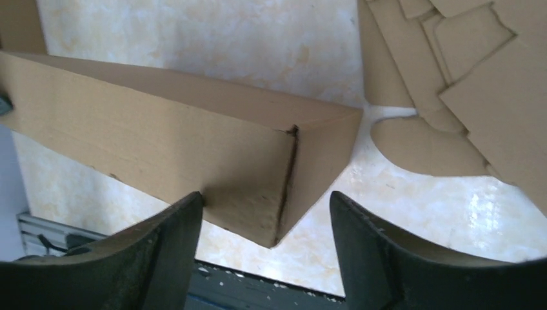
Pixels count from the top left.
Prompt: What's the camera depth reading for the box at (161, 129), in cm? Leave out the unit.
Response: 15.2

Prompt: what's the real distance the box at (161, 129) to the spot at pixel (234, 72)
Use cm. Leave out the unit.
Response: 20.2

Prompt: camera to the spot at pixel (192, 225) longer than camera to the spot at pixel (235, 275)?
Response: no

